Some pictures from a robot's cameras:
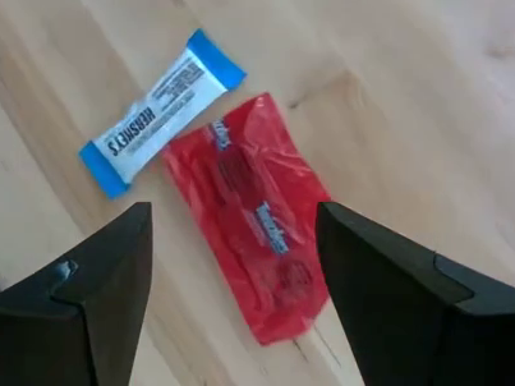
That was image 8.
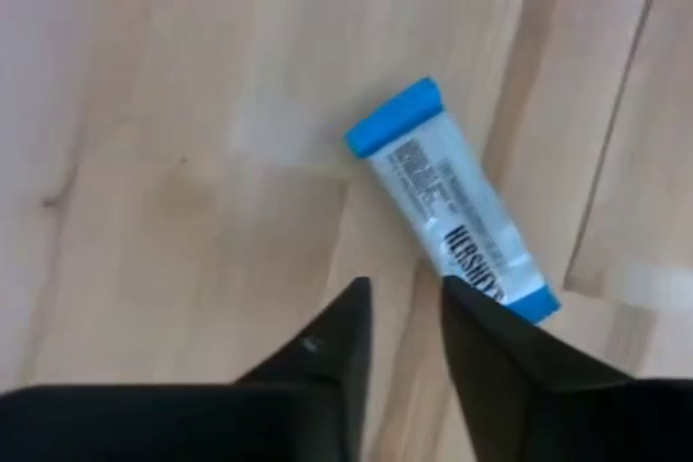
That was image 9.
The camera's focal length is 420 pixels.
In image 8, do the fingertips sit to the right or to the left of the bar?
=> right
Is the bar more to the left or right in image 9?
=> right
